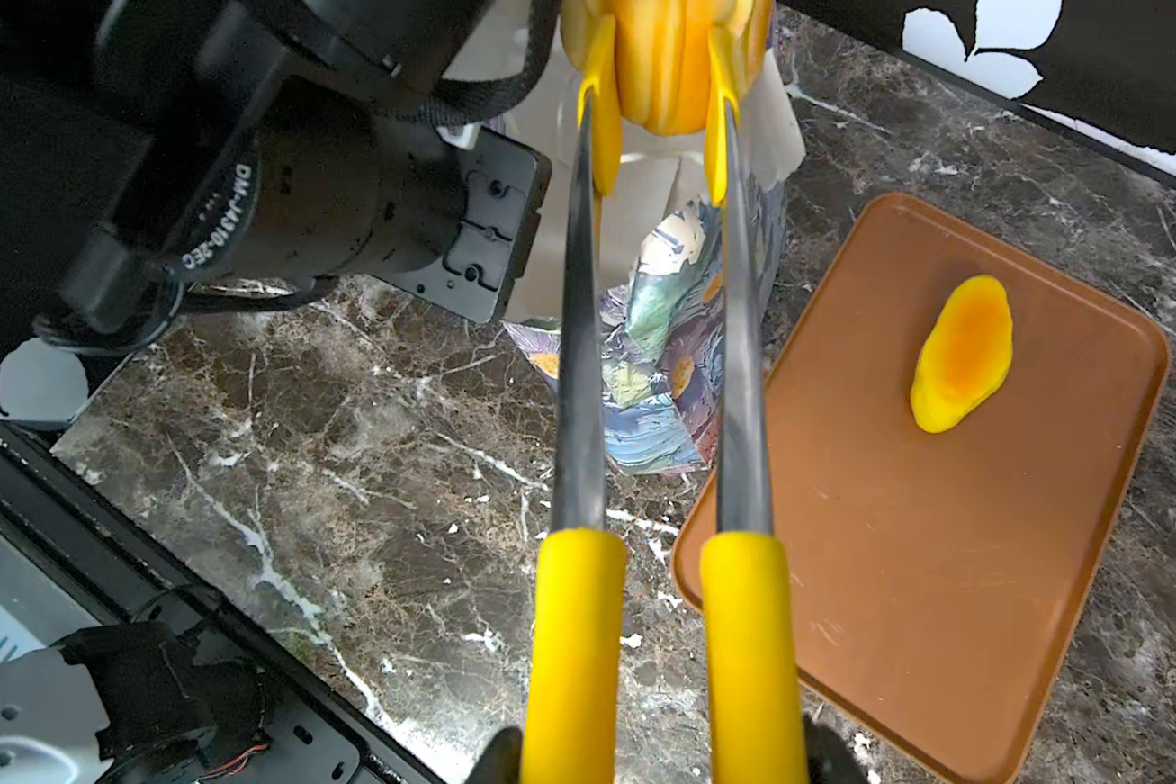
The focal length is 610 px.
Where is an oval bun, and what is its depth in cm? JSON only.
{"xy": [964, 355], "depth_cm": 45.4}
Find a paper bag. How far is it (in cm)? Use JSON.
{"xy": [660, 381], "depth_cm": 32.3}
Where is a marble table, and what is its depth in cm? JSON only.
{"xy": [380, 446], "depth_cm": 48.8}
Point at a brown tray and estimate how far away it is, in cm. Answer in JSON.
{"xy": [922, 597], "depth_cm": 44.3}
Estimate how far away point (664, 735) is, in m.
0.424
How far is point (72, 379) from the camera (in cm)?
53.5
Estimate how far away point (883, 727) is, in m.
0.420
